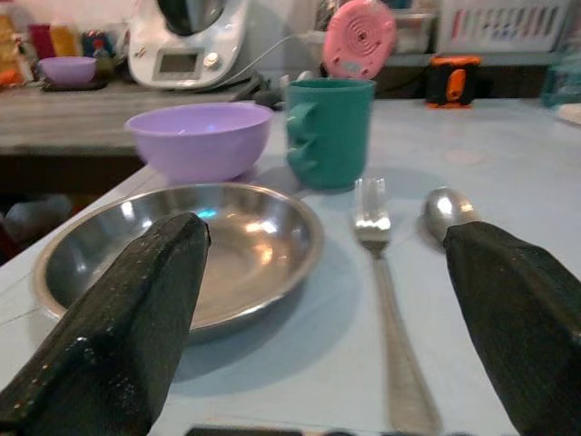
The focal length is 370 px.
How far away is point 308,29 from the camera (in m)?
1.046

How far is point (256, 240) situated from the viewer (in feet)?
0.863

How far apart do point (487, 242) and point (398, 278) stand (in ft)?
0.503

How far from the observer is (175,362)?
79mm

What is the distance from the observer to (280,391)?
163 millimetres

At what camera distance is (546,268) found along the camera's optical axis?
0.070 meters

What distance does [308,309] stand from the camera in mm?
208

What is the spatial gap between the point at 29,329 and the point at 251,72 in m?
0.935

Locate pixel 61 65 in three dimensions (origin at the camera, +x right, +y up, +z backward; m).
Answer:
(-0.602, 0.389, -0.963)

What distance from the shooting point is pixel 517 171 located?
391mm

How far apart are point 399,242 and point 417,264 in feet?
0.089

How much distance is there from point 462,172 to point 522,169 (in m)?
0.068

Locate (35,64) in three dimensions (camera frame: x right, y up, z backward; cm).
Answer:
(-74.4, 43.5, -107.3)

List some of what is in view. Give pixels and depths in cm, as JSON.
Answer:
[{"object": "fork", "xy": [377, 244], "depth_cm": 26.2}, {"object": "plate", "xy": [227, 244], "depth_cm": 26.1}]

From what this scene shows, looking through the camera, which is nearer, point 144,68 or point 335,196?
point 335,196

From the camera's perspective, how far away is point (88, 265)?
22.8cm

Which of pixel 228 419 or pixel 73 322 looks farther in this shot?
pixel 228 419

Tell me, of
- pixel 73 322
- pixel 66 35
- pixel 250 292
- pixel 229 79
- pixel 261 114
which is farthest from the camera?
pixel 66 35
